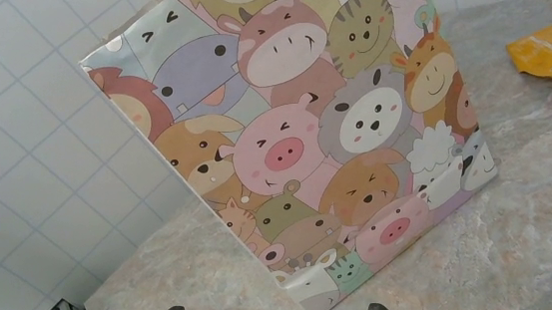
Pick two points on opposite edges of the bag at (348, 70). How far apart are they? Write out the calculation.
Real size ~ 19.4 cm
Opposite edges: (197, 191), (432, 4)
Size in the image = sqrt((432 - 197)**2 + (191 - 4)**2) = 300 px
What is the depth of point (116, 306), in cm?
53.6
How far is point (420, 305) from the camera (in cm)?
29.7
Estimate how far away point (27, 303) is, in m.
0.606
